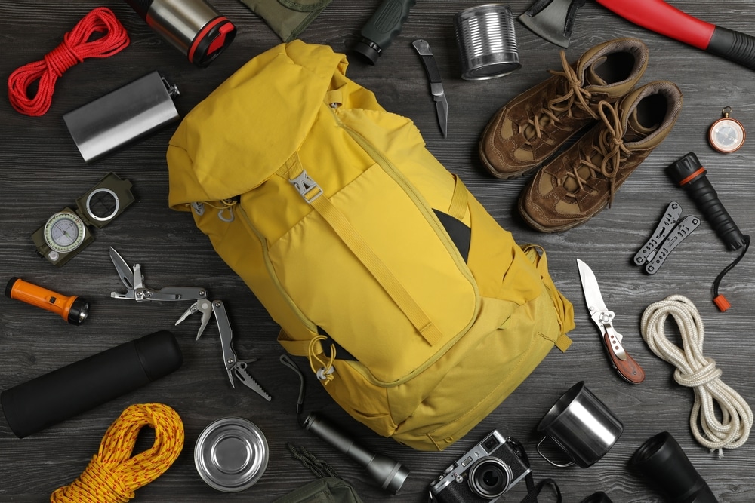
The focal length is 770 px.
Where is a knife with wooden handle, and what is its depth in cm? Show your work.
Pixel: (607, 328)
Endpoints: (577, 259), (634, 382)
Apparent size = √((634 - 577)² + (382 - 259)²) = 136 px
Actual size ≈ 18.5 cm
Distance from the camera = focal length × actual size / apparent size = 770 × 18.5 / 136 = 104.7 cm
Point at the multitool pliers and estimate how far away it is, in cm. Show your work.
Pixel: (196, 307)
Endpoints: (110, 251), (269, 394)
Apparent size = √((269 - 110)² + (394 - 251)²) = 214 px
Actual size ≈ 28.2 cm
Distance from the camera = focal length × actual size / apparent size = 770 × 28.2 / 214 = 101.5 cm
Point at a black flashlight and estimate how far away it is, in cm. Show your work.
Pixel: (712, 213)
Endpoints: (688, 154), (730, 306)
Apparent size = √((730 - 688)² + (306 - 154)²) = 158 px
Actual size ≈ 21.6 cm
Distance from the camera = focal length × actual size / apparent size = 770 × 21.6 / 158 = 105.3 cm
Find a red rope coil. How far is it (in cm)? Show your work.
Pixel: (65, 59)
Endpoints: (10, 103), (116, 19)
Apparent size = √((116 - 10)² + (103 - 19)²) = 135 px
Actual size ≈ 17.9 cm
Distance from the camera = focal length × actual size / apparent size = 770 × 17.9 / 135 = 102.1 cm
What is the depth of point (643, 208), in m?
1.059
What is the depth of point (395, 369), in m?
0.858
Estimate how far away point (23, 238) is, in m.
1.020
